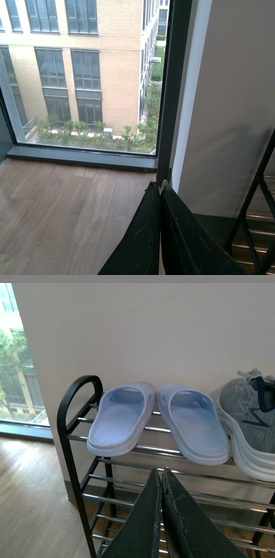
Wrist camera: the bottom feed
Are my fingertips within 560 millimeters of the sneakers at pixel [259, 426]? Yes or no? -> yes
